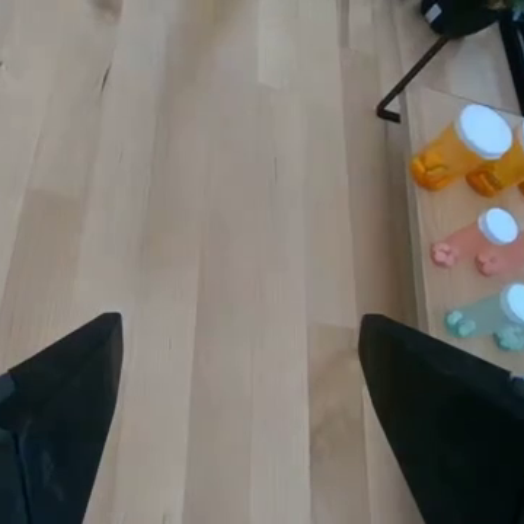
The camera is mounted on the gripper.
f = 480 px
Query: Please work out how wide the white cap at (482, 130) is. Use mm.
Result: The white cap at (482, 130): about 46 millimetres.
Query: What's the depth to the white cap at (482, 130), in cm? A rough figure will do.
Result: The camera is 36 centimetres from the white cap at (482, 130).
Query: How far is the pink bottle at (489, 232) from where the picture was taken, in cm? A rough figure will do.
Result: The depth is 34 centimetres.
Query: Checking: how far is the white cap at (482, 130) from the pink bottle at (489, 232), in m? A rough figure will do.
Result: Somewhere around 0.09 metres.
